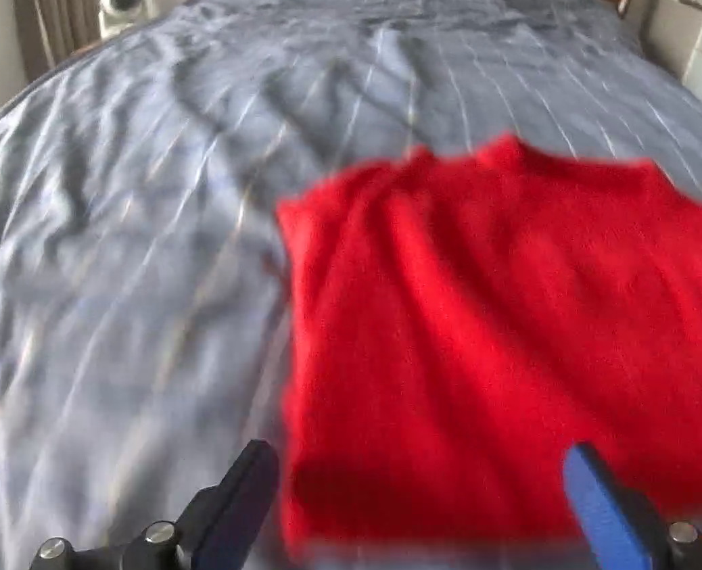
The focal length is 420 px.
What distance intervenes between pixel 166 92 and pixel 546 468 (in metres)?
0.486

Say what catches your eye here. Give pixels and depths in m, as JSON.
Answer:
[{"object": "red sweater", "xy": [530, 347], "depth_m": 0.145}, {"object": "bed", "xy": [105, 306], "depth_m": 0.195}]

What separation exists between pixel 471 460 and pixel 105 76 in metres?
0.701

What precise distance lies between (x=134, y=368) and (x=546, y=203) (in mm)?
238

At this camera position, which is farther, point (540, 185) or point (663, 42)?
point (663, 42)

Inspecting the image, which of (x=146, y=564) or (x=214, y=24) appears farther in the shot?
(x=214, y=24)

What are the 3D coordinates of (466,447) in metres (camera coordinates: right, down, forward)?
(0.036, 0.051, 0.120)

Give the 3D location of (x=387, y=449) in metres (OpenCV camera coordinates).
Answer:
(0.011, 0.051, 0.122)

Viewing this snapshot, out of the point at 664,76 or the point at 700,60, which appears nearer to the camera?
the point at 664,76

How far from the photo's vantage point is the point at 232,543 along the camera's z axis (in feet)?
0.250

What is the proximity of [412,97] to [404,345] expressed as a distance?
300 mm

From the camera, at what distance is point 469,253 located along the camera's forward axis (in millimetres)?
189

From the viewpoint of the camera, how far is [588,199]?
238 millimetres

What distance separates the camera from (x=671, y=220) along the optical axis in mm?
233

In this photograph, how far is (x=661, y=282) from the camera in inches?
7.05

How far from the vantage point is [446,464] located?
117mm

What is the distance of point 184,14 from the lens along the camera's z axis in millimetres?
920

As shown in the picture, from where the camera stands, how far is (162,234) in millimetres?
236
